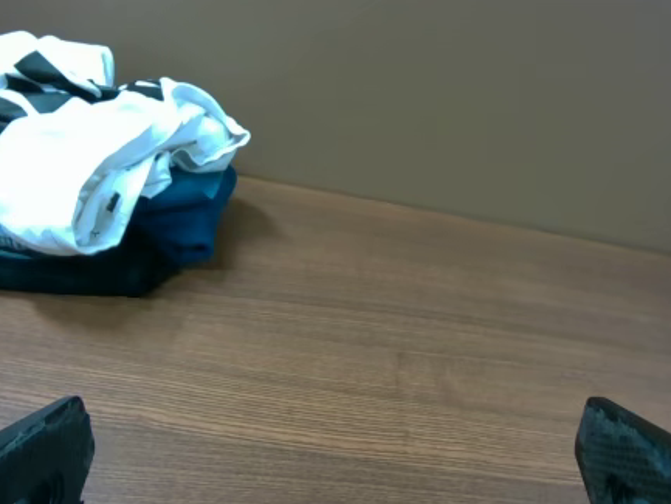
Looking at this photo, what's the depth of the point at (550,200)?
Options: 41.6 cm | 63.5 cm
63.5 cm
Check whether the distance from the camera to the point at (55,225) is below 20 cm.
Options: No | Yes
No
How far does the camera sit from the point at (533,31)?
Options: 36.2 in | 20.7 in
20.7 in
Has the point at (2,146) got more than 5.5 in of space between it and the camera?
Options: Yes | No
Yes
